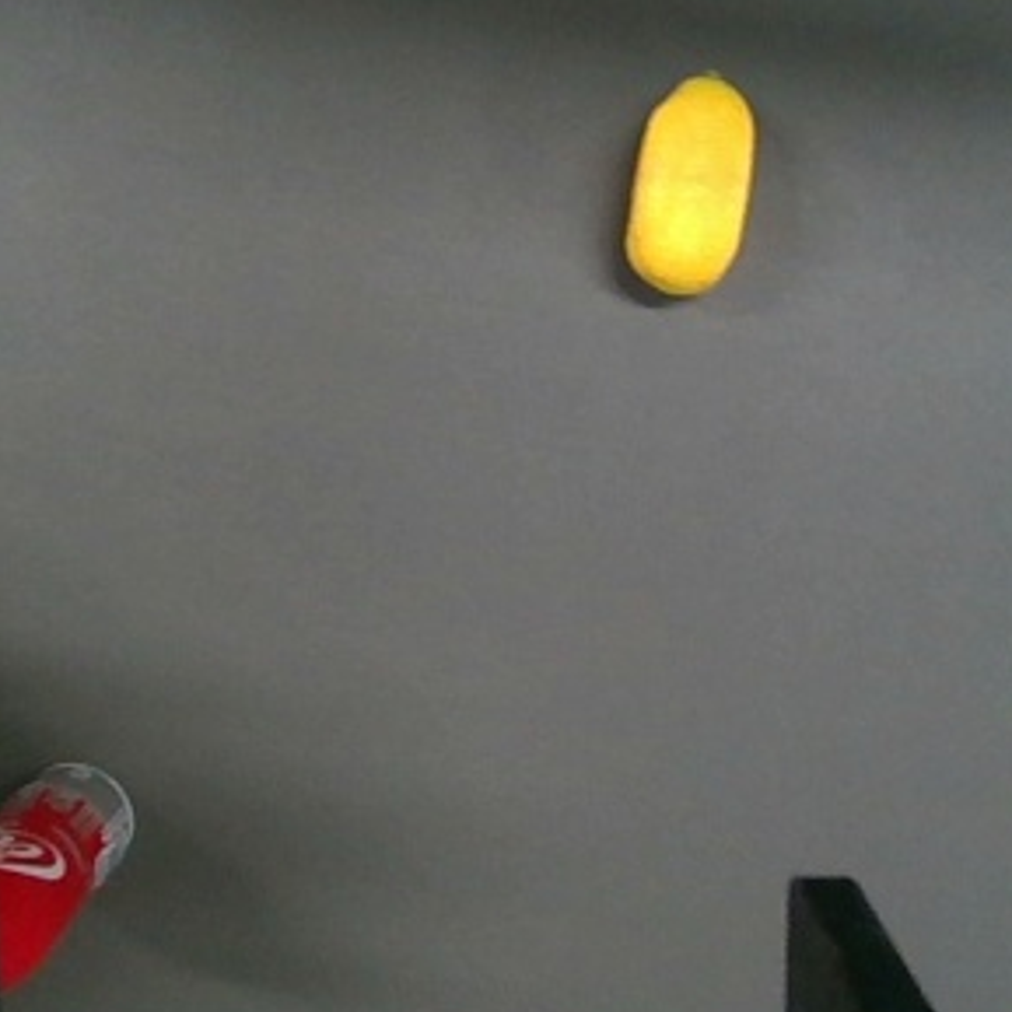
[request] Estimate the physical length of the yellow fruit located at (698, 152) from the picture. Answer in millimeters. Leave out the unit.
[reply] 91
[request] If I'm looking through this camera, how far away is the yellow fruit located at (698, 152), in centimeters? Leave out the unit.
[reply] 53.5
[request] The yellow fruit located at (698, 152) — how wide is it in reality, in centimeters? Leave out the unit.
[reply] 4.6
